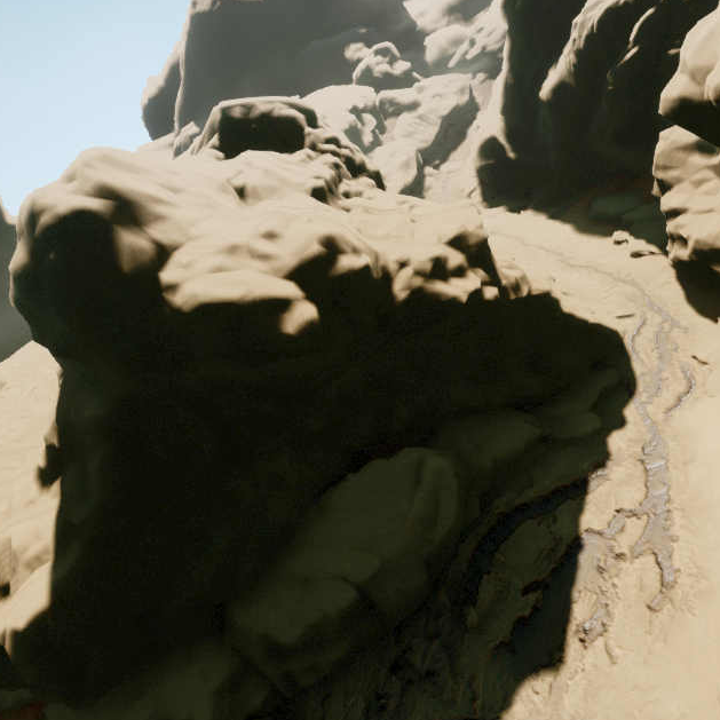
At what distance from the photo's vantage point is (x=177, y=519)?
8724mm

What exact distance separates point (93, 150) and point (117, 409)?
4713 millimetres

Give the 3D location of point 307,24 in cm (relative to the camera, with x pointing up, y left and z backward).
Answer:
(5886, 924, -6460)

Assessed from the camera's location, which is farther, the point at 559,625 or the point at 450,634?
the point at 450,634

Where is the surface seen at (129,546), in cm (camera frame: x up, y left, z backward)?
(-412, 507, -805)

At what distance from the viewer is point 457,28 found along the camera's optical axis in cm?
7306

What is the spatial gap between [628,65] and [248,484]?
78.0ft

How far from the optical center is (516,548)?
376 inches

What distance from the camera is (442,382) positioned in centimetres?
1196

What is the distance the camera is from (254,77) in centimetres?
6115

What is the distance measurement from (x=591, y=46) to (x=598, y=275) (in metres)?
11.8

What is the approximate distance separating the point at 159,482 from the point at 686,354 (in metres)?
17.4

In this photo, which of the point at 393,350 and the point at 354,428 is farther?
the point at 354,428

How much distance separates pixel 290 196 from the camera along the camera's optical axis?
9.53 m

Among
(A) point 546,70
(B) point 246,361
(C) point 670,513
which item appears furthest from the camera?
(A) point 546,70

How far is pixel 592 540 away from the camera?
29.8 feet

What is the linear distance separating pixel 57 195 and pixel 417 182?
4090cm

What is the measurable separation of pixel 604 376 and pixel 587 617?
7962mm

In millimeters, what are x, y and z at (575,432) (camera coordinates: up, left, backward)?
(-2285, -6803, -11577)

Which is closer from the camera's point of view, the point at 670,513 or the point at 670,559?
the point at 670,559

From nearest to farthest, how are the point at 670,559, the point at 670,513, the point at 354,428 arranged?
the point at 670,559 → the point at 670,513 → the point at 354,428

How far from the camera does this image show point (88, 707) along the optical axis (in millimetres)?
8185

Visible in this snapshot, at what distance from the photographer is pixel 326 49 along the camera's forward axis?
2423 inches
